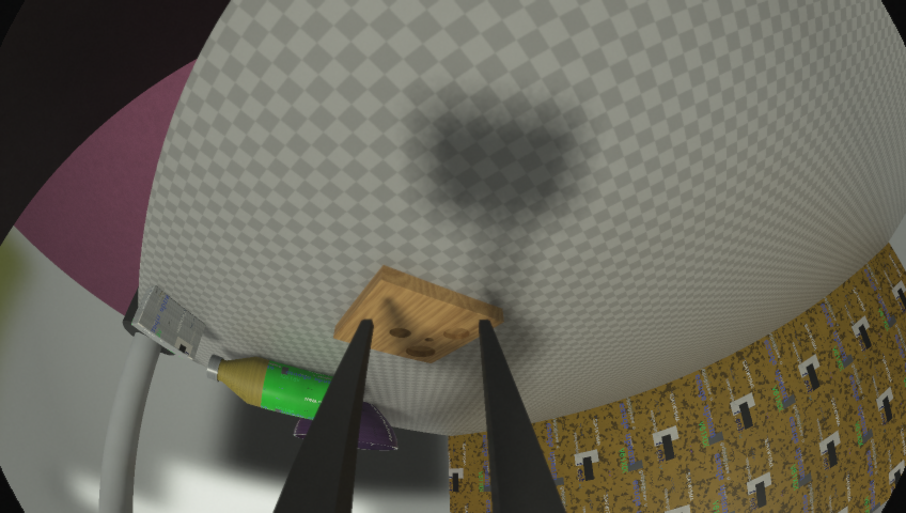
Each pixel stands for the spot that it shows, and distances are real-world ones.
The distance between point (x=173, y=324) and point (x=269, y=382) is 5 inches.
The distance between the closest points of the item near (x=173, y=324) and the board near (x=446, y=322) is 6 inches.
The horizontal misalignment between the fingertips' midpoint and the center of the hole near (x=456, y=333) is 3 inches.
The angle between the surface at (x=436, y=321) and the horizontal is 0 degrees.
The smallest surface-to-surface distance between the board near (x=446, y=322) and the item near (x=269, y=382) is 5 inches.
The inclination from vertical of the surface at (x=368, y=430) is 18 degrees.
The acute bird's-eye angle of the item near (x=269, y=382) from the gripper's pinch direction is 29 degrees.
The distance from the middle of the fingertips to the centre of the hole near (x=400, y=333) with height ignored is 3 inches.
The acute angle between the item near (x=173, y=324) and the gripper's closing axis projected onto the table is 75 degrees.
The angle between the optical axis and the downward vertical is 50 degrees.
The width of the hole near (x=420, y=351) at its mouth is 1 inch.
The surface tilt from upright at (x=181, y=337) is 0 degrees.
